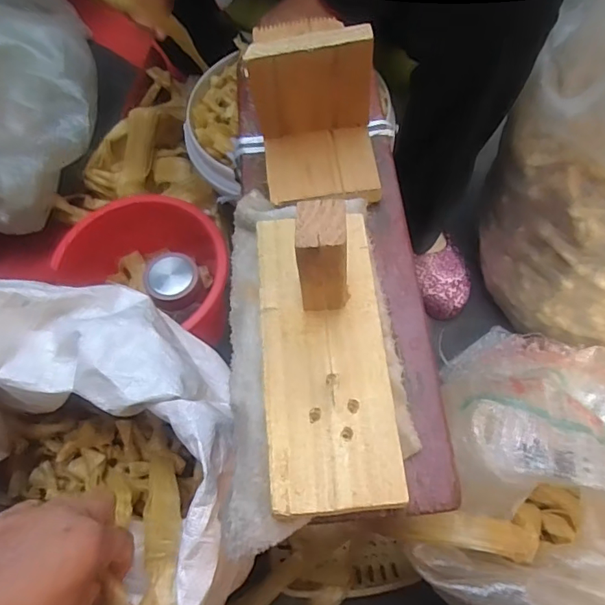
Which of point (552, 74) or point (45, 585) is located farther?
point (552, 74)

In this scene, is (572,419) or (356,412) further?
(572,419)

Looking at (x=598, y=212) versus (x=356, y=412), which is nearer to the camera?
(x=356, y=412)

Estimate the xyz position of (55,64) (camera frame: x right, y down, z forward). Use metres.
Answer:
(-0.441, -0.425, 0.921)

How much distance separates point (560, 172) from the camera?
573mm

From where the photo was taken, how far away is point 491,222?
2.339 feet

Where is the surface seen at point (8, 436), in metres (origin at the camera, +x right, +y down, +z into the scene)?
(-0.313, 0.142, 0.550)

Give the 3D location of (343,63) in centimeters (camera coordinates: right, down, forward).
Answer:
(2.7, -15.7, 33.8)

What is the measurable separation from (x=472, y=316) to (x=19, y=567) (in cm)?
68.9

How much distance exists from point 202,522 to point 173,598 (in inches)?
1.96

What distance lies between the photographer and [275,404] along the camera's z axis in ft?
0.95

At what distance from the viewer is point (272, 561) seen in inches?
23.64

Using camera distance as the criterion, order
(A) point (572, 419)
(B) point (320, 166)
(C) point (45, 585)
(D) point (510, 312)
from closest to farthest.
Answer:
(C) point (45, 585) < (B) point (320, 166) < (A) point (572, 419) < (D) point (510, 312)

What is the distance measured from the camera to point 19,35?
0.91m

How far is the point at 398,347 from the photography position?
33.2 cm

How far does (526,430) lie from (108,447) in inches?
15.37

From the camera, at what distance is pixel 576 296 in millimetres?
639

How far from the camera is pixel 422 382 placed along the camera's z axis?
0.32 meters

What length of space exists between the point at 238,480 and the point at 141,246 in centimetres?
56.1

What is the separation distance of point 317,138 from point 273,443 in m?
0.23

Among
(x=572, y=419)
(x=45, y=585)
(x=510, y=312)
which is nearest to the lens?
(x=45, y=585)

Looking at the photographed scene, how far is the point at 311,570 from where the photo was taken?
0.61 metres

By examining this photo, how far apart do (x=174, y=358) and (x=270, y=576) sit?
1.036 feet
